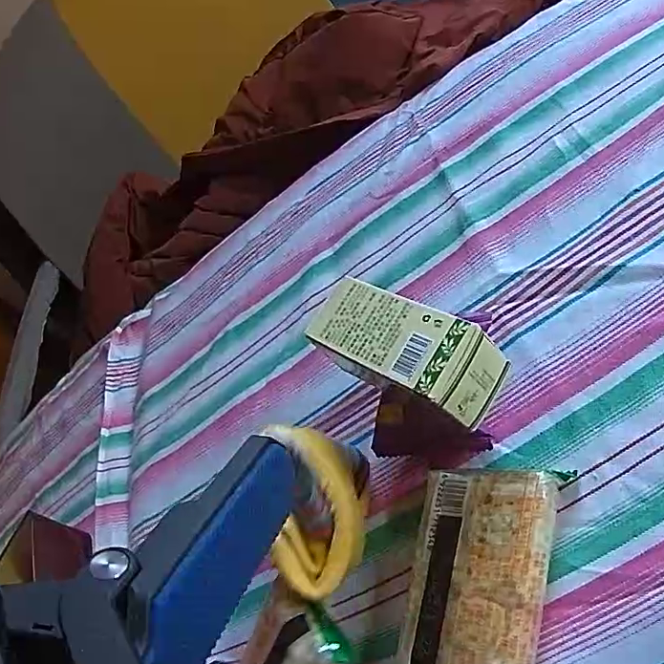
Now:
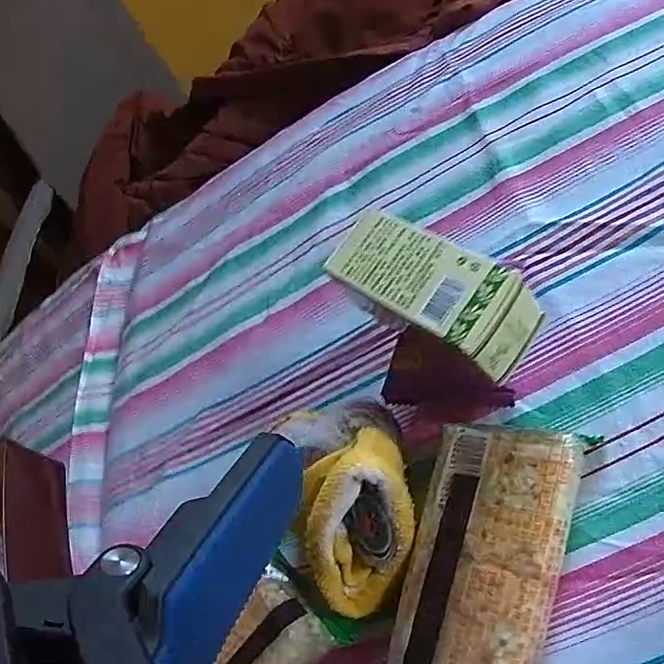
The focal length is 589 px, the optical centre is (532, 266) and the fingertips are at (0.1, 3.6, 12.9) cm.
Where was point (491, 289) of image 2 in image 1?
[453, 342]
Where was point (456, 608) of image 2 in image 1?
[448, 640]
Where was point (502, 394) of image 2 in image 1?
[478, 439]
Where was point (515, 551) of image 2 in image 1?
[498, 584]
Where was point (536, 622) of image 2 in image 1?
[523, 648]
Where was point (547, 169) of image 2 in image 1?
[513, 220]
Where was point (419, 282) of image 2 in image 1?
[390, 340]
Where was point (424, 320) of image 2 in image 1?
[395, 375]
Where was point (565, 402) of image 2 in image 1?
[540, 442]
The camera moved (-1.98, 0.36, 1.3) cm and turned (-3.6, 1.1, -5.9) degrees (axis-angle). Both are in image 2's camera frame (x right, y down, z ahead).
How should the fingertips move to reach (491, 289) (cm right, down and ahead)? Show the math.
Match in image 1: (453, 342)
Lens distortion: small
Without the rotation = (453, 342) rotated by (3.6, -1.1, 5.9) degrees = (436, 296)
Parallax in x = 436 - 491 = -55 px
Pixels from centre = 436 - 532 = -96 px
Depth = (focal length * move right - pixels from centre * move ahead) / parallax = (589 * (-1.98) - (-96) * 1.3) / (-55) = (-1166.22 - (-124.8)) / (-55) = -1041.42 / (-55) = 18.9 cm
Right of the camera = (x - centre x) * depth / focal length = (491 - 532) * 18.9 / 589 = -1.3 cm
Down from the camera = (y - centre y) * depth / focal length = (289 - 266) * 18.9 / 589 = 0.7 cm
From the fingertips = (right, down, depth) - fingertips = (-1.3, 0.7, 18.9) - (0.1, 3.6, 12.9) = (-1.4, -2.9, 6.0) cm
Would closing now pinch that exact spot? no
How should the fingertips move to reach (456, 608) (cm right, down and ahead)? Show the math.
Match in image 1: (448, 640)
Lens distortion: too large to triangulate
Depth ~ 16.4 cm
Right of the camera ~ -2.4 cm
Down from the camera ~ 10.9 cm
From the fingertips = (right, down, depth) - fingertips = (-2.4, 10.9, 16.4) - (0.1, 3.6, 12.9) = (-2.5, 7.3, 3.5) cm
Would closing now pinch that exact spot? no
